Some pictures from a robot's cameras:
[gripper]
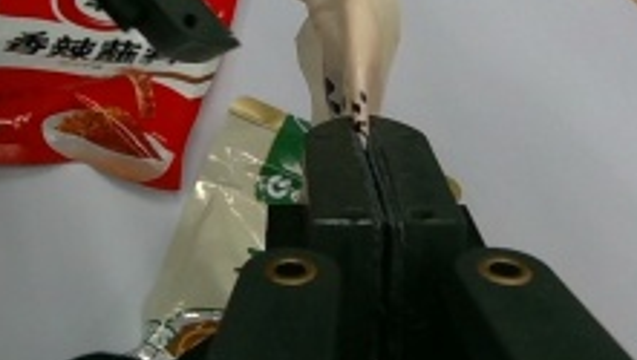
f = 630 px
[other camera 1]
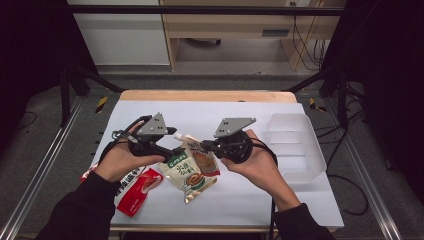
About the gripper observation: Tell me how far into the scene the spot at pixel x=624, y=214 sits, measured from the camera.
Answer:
13.7 inches.
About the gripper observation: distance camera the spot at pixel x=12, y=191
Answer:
12.7 inches.
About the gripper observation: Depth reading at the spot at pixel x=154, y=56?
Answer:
15.0 inches.
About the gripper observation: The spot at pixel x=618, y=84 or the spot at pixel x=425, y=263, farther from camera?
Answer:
The spot at pixel x=618, y=84.
